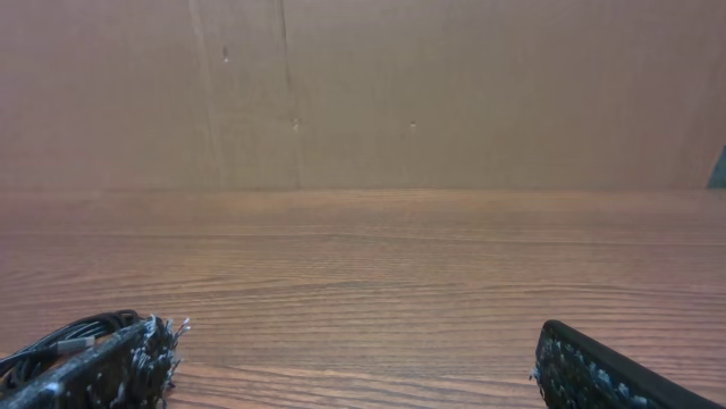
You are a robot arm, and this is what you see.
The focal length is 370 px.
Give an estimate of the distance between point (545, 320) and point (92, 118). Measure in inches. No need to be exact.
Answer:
30 inches
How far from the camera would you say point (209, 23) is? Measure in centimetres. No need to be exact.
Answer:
56 centimetres
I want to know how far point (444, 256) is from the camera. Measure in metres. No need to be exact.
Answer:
0.45 metres
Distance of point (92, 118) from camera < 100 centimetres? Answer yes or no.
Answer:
Yes
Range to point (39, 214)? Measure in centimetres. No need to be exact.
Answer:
61 centimetres
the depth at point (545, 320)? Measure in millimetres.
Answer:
343 millimetres
